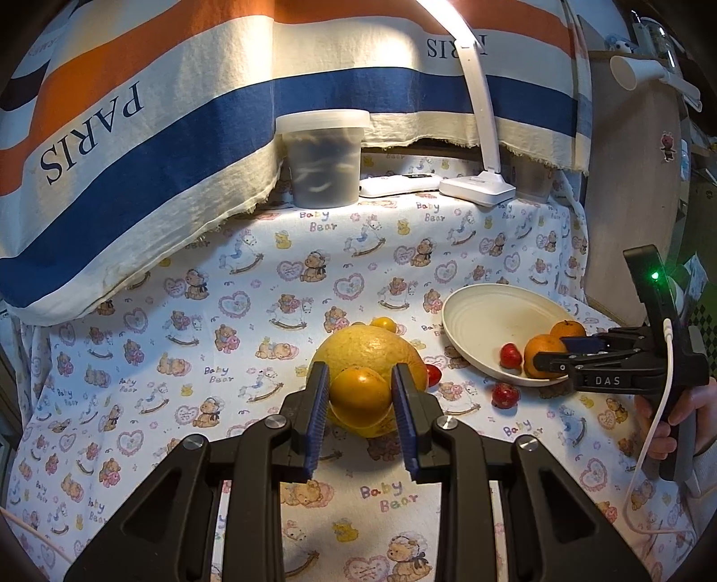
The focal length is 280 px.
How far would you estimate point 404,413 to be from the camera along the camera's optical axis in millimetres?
86

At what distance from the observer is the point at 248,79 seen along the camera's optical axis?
0.167m

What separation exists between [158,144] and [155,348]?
22.9 centimetres

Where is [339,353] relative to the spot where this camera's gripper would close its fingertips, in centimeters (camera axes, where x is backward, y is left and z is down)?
(-4.9, 1.1, 0.1)

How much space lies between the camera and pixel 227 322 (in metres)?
0.288

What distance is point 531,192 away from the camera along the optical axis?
1.209ft

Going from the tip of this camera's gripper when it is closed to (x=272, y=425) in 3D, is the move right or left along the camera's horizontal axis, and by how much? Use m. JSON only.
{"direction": "left", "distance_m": 0.026}

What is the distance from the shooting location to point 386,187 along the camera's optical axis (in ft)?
1.056

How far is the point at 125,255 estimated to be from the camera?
0.179 m

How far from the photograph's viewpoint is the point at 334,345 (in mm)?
187

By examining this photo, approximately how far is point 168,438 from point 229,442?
198mm

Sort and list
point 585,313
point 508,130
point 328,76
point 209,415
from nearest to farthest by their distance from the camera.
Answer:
1. point 209,415
2. point 328,76
3. point 508,130
4. point 585,313

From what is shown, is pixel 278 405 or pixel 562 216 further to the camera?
pixel 562 216

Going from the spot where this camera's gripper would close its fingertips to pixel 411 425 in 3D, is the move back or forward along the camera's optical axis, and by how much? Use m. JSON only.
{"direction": "back", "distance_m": 0.051}

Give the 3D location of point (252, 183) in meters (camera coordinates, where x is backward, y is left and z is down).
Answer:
(-0.222, 0.096, -0.105)

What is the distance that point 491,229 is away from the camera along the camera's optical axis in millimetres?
339

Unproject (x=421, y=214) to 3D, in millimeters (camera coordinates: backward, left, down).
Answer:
(-300, -74, -98)

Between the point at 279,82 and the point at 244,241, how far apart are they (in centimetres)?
19.7

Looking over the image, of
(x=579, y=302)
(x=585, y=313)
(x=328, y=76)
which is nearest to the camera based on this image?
(x=328, y=76)

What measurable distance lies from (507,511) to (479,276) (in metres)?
0.360

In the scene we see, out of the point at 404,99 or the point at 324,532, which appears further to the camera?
the point at 404,99

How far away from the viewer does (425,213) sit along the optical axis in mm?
301

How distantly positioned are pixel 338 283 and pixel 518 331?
0.770 ft

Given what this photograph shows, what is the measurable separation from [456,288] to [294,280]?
0.728 feet

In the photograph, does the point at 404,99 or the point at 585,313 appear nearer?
the point at 404,99

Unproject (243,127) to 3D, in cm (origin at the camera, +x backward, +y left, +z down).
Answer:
(-18.7, 9.7, -14.7)

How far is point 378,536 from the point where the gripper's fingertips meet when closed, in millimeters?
123
